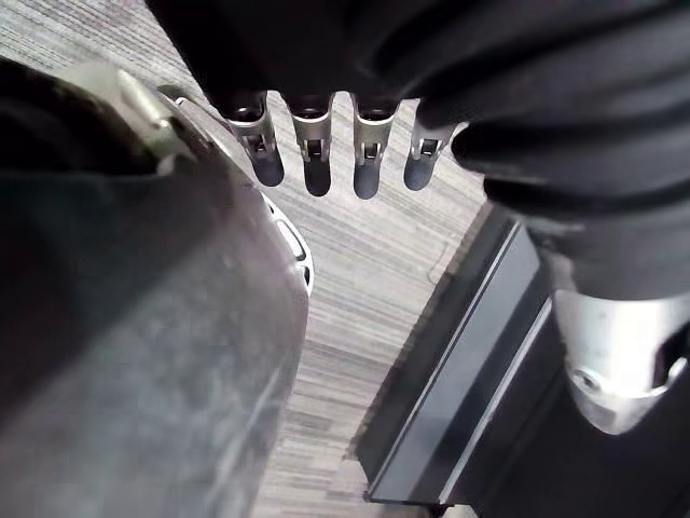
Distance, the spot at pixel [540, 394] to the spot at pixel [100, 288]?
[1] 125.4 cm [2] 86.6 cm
[2]
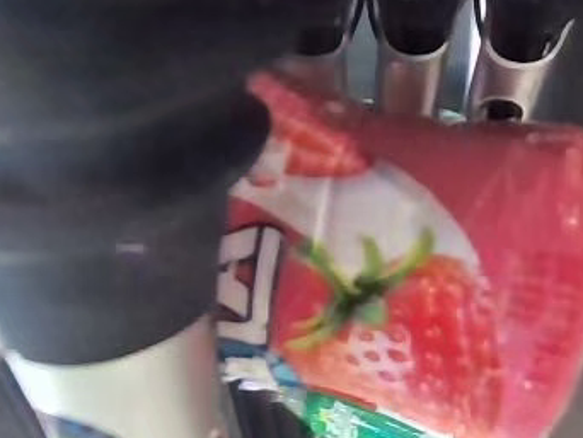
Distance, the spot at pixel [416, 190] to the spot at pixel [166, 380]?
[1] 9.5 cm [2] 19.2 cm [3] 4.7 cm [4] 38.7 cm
[3]
